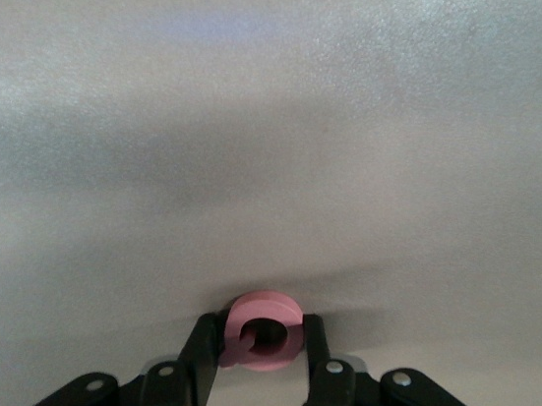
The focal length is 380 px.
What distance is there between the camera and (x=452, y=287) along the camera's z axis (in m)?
0.15

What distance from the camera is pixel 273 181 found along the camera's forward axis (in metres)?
0.14

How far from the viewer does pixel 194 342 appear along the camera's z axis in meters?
0.14

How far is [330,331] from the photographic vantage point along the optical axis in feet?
0.51

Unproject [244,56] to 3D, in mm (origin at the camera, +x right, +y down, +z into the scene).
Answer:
(-9, -49, 126)

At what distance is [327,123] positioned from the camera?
0.13m

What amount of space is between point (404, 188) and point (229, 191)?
0.210 feet

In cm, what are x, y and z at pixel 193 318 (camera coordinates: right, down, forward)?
(-3.1, 4.7, 15.6)

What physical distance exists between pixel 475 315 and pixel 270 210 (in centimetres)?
9.5

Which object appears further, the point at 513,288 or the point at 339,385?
the point at 513,288

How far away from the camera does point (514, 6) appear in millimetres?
118

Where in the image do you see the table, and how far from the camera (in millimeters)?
(284, 136), 133 millimeters

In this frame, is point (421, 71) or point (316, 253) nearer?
point (421, 71)

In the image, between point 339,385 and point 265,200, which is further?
point 265,200

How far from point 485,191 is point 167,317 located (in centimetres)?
13.3

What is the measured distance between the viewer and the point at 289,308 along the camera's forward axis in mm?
147

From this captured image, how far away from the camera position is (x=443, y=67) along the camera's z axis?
125mm

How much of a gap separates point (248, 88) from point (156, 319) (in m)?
0.10
